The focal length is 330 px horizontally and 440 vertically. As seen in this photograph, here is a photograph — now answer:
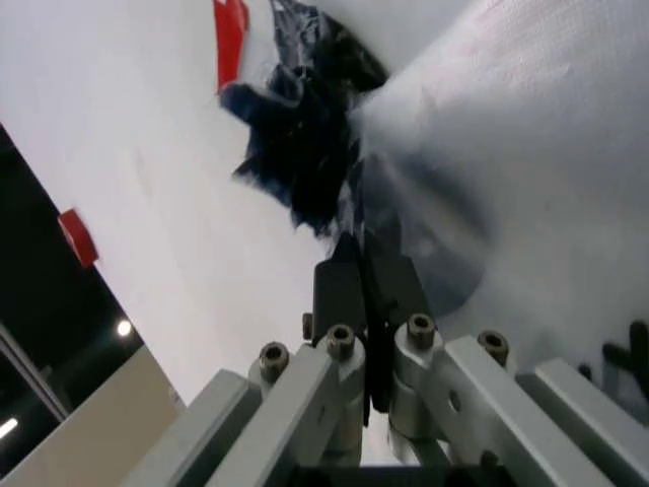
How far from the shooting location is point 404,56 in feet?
0.454

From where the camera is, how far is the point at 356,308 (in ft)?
0.337

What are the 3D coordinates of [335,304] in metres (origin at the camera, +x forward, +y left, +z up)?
(0.104, -0.004, -0.014)

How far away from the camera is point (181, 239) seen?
1.350 ft

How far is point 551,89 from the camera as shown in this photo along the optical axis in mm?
85

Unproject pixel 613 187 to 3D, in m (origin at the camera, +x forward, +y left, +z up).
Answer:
(0.082, -0.074, 0.012)

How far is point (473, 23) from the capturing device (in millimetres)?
95

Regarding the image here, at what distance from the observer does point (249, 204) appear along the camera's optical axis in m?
0.273

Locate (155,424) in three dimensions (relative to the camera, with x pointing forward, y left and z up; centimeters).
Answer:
(195.9, 99.6, -79.6)

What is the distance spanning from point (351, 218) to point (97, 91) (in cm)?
43.1

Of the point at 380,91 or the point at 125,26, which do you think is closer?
the point at 380,91

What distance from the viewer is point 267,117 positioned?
0.139 m

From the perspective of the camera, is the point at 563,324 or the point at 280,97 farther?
the point at 280,97

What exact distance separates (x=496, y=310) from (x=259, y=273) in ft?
0.740

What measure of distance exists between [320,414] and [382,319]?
3.3 cm

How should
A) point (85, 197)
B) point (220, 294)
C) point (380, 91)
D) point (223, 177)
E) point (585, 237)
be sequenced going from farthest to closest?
point (85, 197)
point (220, 294)
point (223, 177)
point (380, 91)
point (585, 237)

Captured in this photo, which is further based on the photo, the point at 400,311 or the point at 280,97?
the point at 280,97

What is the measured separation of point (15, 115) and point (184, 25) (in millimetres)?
964

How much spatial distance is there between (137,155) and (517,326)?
0.428 metres

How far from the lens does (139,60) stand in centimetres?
31.2

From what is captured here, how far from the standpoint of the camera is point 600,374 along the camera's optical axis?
0.100m

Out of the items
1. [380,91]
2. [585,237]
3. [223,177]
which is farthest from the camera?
[223,177]

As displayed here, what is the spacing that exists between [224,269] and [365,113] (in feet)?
0.853
